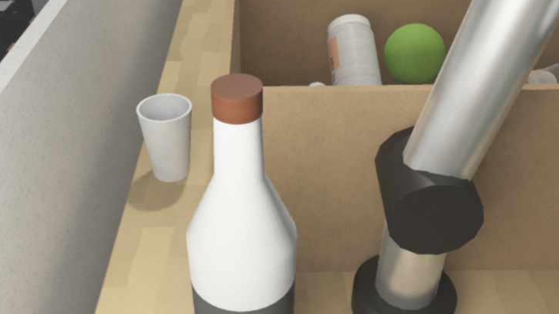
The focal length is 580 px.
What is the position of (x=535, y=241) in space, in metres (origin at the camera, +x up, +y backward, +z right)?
(-0.086, -0.602, 0.261)

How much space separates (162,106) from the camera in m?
0.729

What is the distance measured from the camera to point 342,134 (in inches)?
20.24

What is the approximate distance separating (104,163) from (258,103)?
0.523 meters

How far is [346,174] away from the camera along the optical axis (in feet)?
1.775

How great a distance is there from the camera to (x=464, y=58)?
0.402m

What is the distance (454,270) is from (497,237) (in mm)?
59

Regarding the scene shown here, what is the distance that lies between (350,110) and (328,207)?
4.34 inches

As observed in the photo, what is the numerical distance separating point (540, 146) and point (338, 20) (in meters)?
0.325

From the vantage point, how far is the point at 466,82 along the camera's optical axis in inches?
15.94

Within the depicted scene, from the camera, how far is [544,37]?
381mm

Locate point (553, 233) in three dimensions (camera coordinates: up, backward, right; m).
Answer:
(-0.077, -0.595, 0.276)

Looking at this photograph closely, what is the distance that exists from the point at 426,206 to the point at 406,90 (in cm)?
10.3

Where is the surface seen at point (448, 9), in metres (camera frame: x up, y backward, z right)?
(0.218, -0.862, 0.248)

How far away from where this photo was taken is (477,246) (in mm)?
603

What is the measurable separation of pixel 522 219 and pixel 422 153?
0.200m

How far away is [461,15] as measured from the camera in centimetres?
86.9

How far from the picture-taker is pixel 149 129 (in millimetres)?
684
